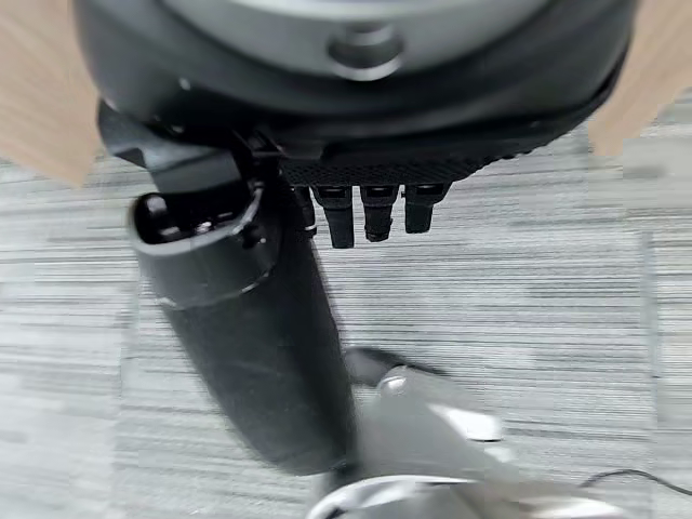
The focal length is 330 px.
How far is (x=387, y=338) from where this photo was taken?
612 mm

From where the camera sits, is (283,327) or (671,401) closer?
(283,327)

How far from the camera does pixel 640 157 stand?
597 millimetres

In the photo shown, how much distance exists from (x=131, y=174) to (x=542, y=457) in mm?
1031

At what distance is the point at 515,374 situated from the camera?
585 mm

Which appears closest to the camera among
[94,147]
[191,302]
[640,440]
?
[191,302]

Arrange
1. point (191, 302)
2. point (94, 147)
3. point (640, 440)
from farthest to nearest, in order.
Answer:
point (94, 147), point (640, 440), point (191, 302)

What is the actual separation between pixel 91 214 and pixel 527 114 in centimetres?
96.8

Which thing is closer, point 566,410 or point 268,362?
point 268,362

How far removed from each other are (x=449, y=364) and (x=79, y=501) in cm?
81.3

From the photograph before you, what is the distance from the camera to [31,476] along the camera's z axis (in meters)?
0.698

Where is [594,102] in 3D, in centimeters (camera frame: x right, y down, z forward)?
(4.9, -3.3, 6.4)

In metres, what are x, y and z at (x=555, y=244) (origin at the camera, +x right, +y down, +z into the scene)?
(0.388, -0.047, 0.604)

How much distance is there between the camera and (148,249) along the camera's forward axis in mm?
69

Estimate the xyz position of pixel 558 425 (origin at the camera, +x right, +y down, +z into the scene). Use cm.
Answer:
(36.9, 26.8, 56.5)

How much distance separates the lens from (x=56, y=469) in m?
0.694

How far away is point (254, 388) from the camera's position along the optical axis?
0.293ft

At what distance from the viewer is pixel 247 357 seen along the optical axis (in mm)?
84

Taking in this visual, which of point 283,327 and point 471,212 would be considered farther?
point 471,212

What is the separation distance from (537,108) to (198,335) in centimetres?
8.9

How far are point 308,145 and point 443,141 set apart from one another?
0.088 ft

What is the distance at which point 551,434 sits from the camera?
564 mm

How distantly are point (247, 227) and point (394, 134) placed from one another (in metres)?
0.035
